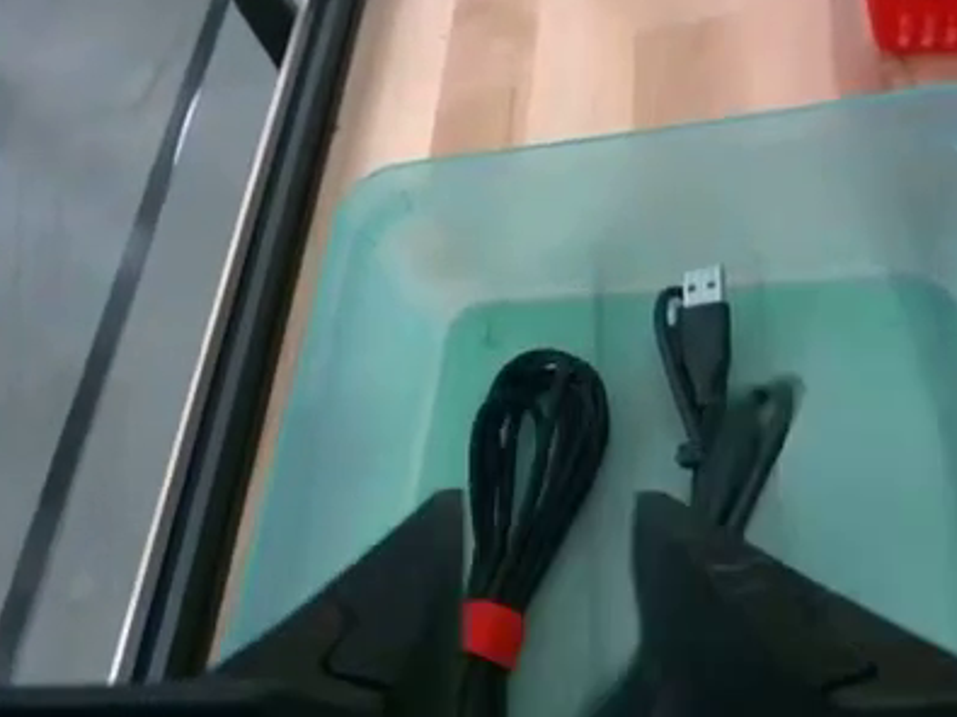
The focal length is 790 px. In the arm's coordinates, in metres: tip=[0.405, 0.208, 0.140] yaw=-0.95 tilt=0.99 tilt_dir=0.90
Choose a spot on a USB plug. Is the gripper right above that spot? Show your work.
USB plug: pixel (691, 330)
Going straight down, the gripper lands at: (708, 710)
Error right in the picture ≈ 0.014 m, ignoring height (the point only appears left of the landing spot because of the viewpoint)
Error up in the picture ≈ 0.111 m
Picture right, in the arm's axes = (cos(yaw), sin(yaw)) = (cos(-0.95), sin(-0.95)) = (0.582, -0.813)
Picture up, in the arm's axes = (-sin(yaw), cos(yaw)) = (0.813, 0.582)
Move = error right * picture right + error up * picture up = 0.014 * (0.582, -0.813) + 0.111 * (0.813, 0.582) = (0.098, 0.053) m
Goal = tip + move = (0.405, 0.208) + (0.098, 0.053) = (0.503, 0.261) m
Length of the move = sqrt(0.098^2 + 0.053^2) = 0.111 m
Lined up (within 0.02 m)? 0.111 >= 0.02, so no
